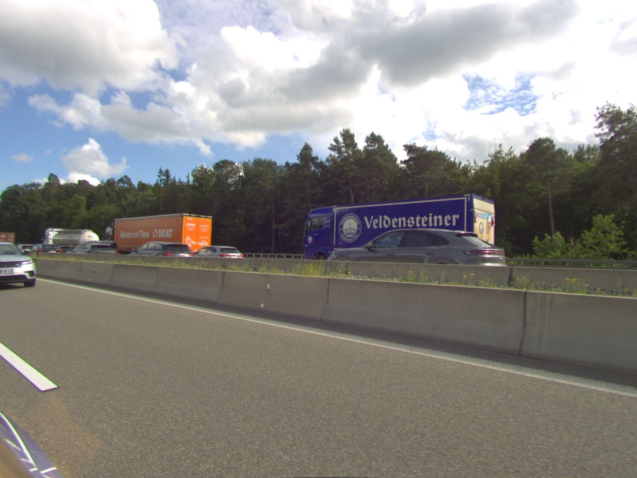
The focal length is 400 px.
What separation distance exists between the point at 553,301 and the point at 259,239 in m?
76.9

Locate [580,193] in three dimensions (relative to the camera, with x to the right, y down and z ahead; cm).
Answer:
(3237, -546, 4798)

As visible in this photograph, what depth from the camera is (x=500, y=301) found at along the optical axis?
5378 mm

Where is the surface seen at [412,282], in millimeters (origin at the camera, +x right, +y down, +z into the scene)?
(1631, 732, 6835)

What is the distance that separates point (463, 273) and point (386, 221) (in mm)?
11579

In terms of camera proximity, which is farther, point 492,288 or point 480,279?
point 480,279

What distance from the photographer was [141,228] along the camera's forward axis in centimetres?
3666

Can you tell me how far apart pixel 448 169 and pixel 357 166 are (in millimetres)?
15133

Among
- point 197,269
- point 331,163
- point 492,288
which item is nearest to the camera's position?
point 492,288

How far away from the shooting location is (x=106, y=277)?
48.9 feet

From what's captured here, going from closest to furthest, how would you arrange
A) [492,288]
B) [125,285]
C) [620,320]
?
[620,320]
[492,288]
[125,285]

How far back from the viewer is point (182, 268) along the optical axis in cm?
1233

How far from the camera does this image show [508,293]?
5.28 m

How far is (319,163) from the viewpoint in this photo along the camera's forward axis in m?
68.6

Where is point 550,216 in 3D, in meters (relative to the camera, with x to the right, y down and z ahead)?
(26.45, -2.52, 44.31)

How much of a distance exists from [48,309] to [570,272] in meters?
11.1

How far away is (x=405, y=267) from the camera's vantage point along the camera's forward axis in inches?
308

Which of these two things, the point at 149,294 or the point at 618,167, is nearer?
the point at 149,294

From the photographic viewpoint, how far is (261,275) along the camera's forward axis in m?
8.87

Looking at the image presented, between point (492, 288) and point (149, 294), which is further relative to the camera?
point (149, 294)

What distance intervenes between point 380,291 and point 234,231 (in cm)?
7424

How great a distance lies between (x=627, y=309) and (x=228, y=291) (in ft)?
25.2

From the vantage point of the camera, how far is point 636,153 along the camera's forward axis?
3698 centimetres
